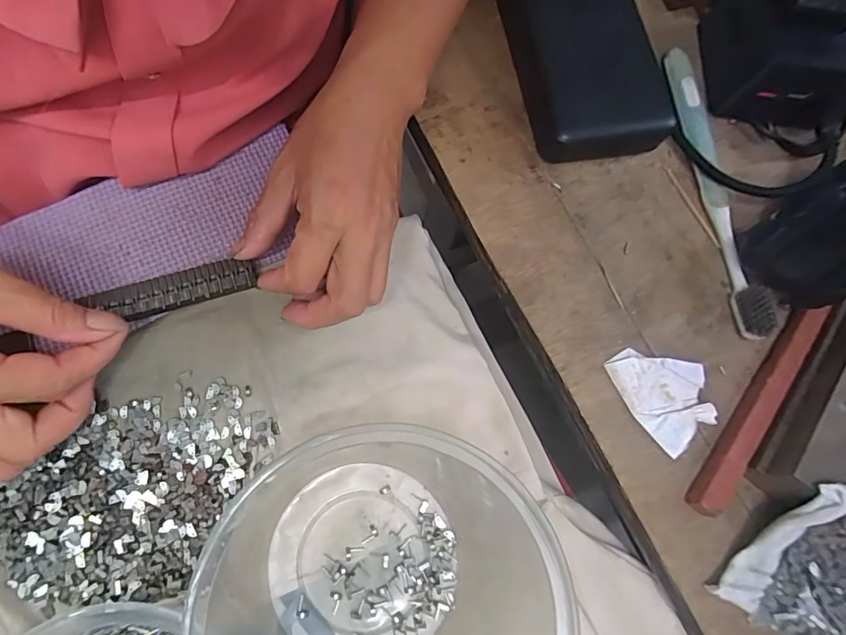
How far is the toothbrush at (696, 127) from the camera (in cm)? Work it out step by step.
Edge pixels: (662, 56), (769, 336)
True size parallel to the image plane ≈ 17.3 cm
Size in pixels = sqrt((769 - 662)^2 + (336 - 56)^2) = 300 px
Focal length ≈ 480 px
Depth = focal length * true size / size in pixels = 480 * 17.3 / 300 = 27.7 cm
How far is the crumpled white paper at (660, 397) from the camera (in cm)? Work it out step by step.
Edge pixels: (612, 357), (688, 446)
True size parallel to the image plane ≈ 6.0 cm
Size in pixels = sqrt((688 - 612)^2 + (446 - 357)^2) = 117 px
Depth = focal length * true size / size in pixels = 480 * 6.0 / 117 = 24.6 cm
